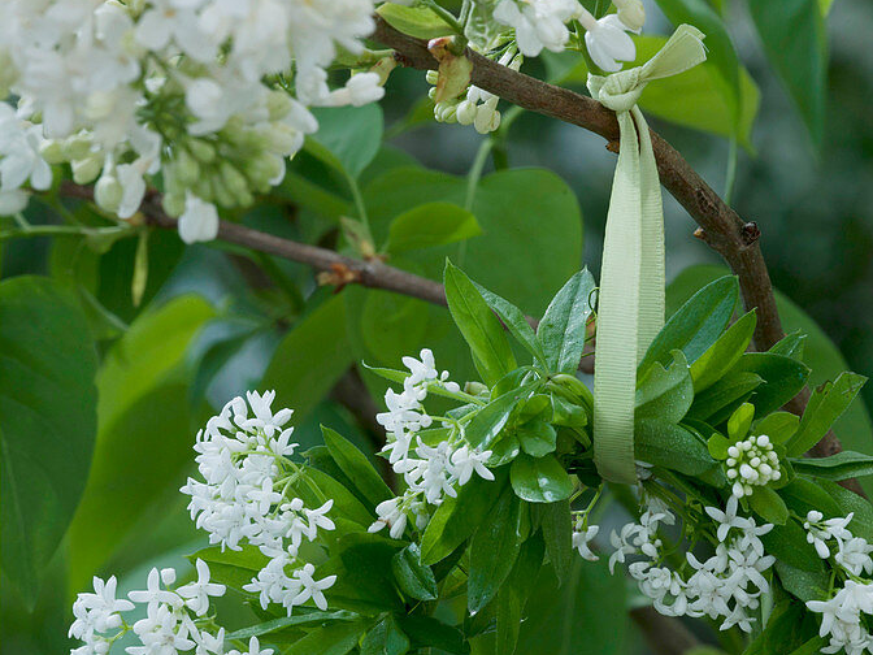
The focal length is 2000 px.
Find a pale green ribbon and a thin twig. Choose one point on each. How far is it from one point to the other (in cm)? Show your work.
Pale green ribbon: pixel (632, 254), depth ≈ 26.6 cm
Thin twig: pixel (295, 254), depth ≈ 36.3 cm
Gap across the image ≈ 5.9 cm
Depth gap = 36.3 - 26.6 = 9.7 cm
Straight-line distance = √(gap across the image² + depth gap²) = √(5.9² + 9.7²) = 11.4 cm
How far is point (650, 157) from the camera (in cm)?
27.1
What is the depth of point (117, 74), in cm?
21.4
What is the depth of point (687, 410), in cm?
25.7
